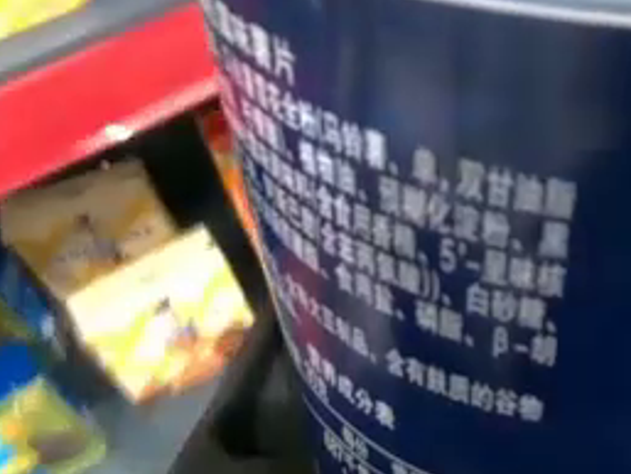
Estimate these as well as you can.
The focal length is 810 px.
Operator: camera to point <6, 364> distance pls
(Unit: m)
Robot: 0.612 metres.
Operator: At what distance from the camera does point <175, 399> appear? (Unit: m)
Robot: Somewhere near 0.681 metres.
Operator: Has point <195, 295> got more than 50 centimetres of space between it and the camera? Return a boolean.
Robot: True
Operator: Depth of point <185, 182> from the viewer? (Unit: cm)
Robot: Its depth is about 73.3 centimetres.
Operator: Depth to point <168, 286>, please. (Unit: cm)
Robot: Looks like 61.9 centimetres.
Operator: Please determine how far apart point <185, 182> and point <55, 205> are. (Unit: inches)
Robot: 4.2 inches or so.
